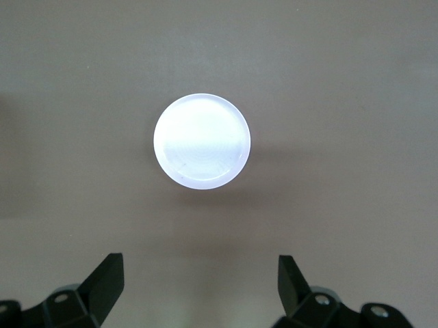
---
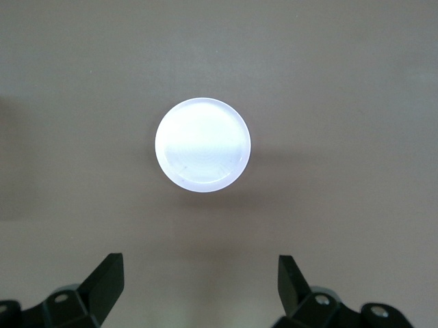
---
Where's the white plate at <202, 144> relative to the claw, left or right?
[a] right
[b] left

[b] left

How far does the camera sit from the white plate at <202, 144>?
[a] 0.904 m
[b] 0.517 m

[b] 0.517 m

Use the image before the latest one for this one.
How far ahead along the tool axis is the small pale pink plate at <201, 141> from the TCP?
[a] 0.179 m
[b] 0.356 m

[b] 0.356 m

